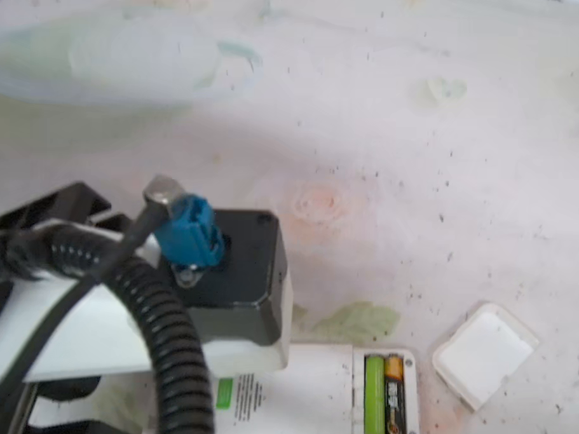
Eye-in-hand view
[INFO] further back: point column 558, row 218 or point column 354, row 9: Point column 354, row 9.
